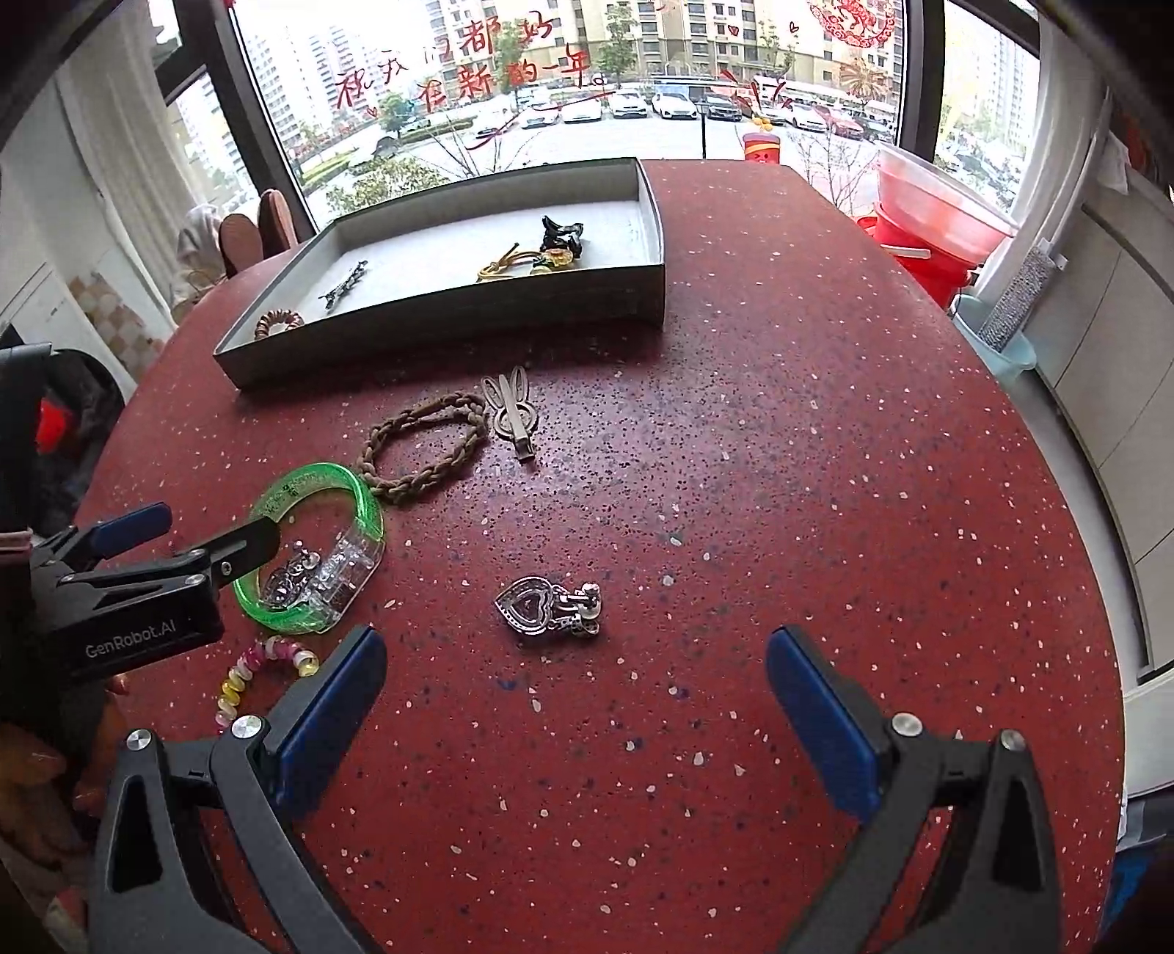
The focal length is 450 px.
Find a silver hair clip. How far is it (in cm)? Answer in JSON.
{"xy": [540, 607], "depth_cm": 13.9}
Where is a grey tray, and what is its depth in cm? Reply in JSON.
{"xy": [425, 243], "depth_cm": 31.2}
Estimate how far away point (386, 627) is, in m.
0.147
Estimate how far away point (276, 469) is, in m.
0.199
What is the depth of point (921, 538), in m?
0.135
